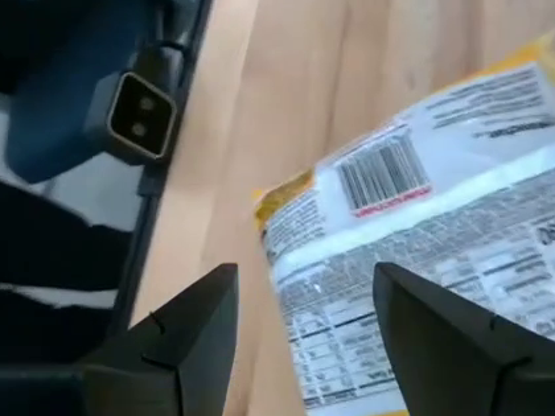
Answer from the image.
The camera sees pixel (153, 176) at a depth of 0.277 meters.
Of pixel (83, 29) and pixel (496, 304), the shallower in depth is pixel (496, 304).
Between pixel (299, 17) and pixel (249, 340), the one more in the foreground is pixel (249, 340).
